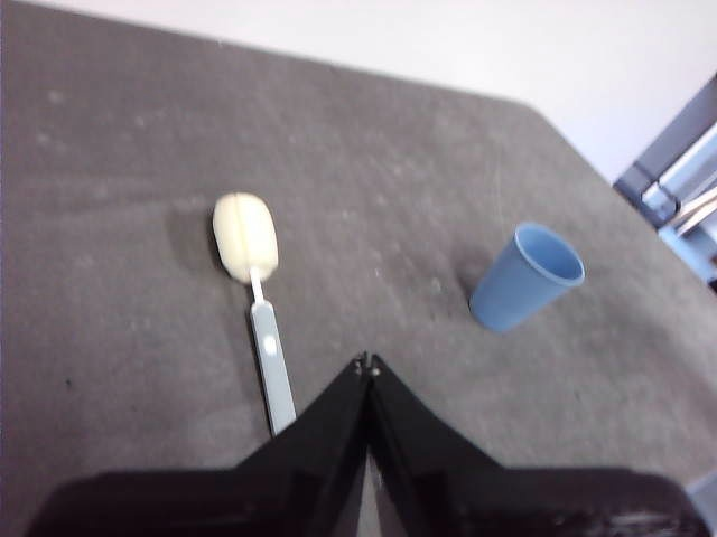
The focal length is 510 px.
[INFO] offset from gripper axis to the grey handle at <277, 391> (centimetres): 6.8 left; 15.0 down
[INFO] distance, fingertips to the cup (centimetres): 38.5
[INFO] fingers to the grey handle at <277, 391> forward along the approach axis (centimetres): 21.5
